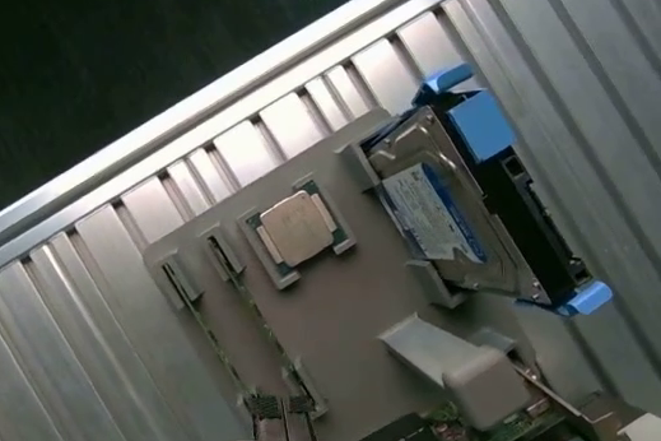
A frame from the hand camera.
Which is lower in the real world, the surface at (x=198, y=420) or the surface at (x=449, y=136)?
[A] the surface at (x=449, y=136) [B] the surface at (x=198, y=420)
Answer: B
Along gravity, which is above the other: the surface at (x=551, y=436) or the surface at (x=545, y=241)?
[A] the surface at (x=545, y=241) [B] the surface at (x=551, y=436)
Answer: A
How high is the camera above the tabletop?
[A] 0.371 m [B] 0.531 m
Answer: A
